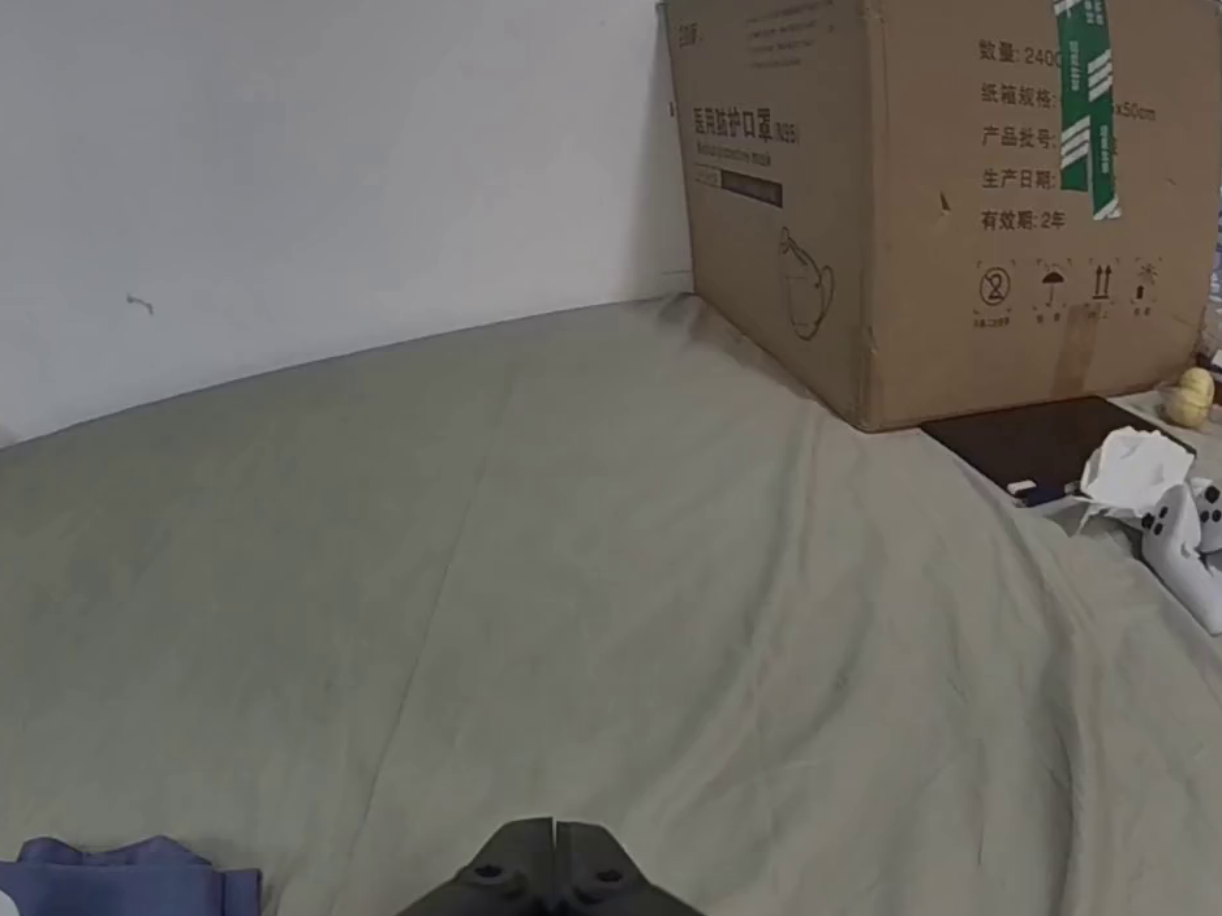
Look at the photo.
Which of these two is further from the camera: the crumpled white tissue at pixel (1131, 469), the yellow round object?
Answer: the yellow round object
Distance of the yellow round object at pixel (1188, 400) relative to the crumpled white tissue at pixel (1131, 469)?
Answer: ~275 mm
